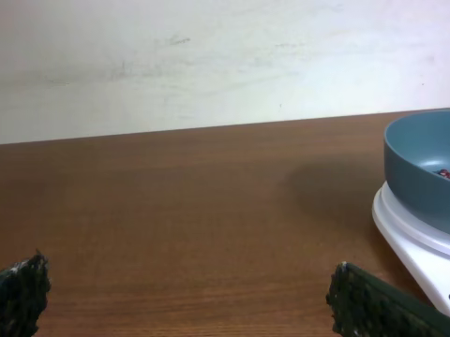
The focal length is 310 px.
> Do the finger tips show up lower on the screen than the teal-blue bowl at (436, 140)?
yes
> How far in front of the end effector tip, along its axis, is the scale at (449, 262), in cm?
12.6cm
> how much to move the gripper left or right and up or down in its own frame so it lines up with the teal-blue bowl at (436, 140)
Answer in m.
0.271m to the right, then 0.048m down
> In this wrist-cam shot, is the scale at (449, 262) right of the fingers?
yes
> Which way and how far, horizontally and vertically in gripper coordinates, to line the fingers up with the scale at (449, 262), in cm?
21.9cm to the right, then 11.3cm down
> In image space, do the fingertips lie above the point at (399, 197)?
no
